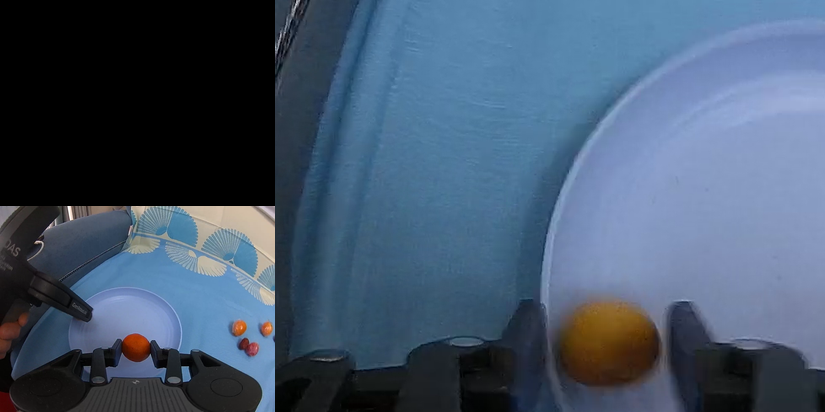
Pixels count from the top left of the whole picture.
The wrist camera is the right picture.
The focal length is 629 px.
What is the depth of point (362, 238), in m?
0.207
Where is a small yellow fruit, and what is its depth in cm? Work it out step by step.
Location: (609, 343)
Endpoints: (608, 300), (608, 387)
Span in pixels = 387 - 300 = 87 px
Physical span ≈ 2.3 cm
Depth = focal length * physical span / span in pixels = 629 * 2.3 / 87 = 16.6 cm
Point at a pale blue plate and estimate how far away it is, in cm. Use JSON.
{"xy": [822, 140], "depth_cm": 22.3}
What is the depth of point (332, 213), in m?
0.210
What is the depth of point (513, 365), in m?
0.106
